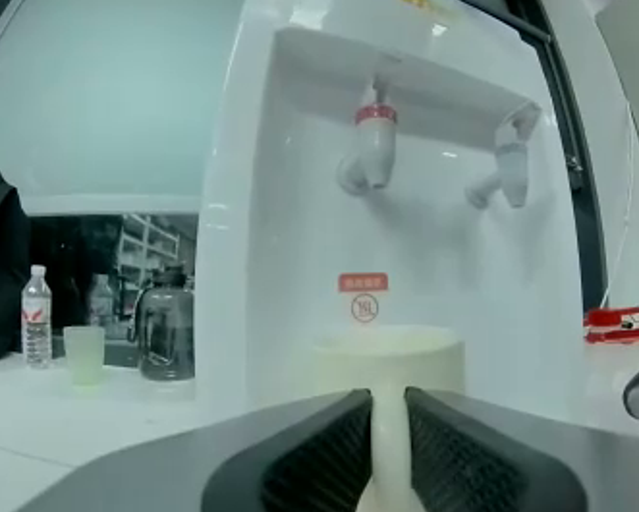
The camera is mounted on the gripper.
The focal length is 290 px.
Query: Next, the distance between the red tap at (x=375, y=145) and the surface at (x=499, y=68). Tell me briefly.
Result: 16.3 cm
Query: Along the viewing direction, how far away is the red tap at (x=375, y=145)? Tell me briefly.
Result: Maybe 14.9 cm.
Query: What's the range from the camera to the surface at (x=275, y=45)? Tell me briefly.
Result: Depth: 16.7 cm.
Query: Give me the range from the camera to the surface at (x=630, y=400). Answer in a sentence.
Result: That's 10.4 cm.
